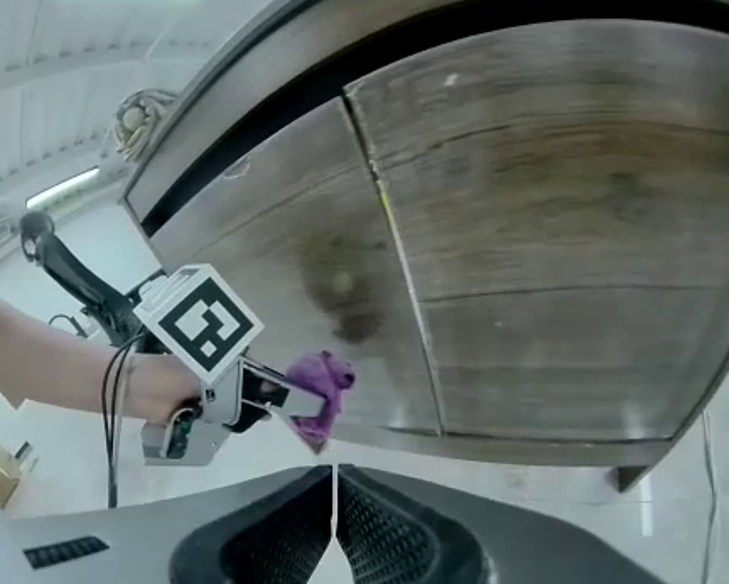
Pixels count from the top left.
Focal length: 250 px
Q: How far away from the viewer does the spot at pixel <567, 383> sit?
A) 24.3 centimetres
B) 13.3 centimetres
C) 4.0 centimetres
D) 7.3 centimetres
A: A
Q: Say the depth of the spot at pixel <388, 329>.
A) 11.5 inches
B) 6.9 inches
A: A
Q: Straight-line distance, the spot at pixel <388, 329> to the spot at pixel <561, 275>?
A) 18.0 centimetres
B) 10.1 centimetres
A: A
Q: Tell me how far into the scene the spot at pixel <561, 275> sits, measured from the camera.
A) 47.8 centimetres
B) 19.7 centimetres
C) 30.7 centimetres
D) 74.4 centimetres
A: B
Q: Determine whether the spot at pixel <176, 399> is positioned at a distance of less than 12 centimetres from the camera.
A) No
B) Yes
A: A
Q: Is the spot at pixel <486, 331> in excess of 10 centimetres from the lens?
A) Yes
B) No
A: A
